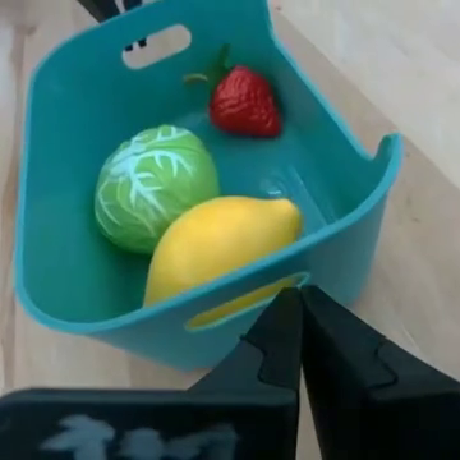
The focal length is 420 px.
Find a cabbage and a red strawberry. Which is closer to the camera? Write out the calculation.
Cabbage: at (157, 180), depth ≈ 14.4 cm
Red strawberry: at (243, 109), depth ≈ 18.8 cm
Depths: 14.4 < 18.8
Closer to the camera: cabbage
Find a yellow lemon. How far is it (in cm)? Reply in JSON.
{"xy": [234, 229], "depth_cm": 12.3}
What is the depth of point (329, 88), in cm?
21.5
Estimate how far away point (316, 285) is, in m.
0.114
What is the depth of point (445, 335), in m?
0.129
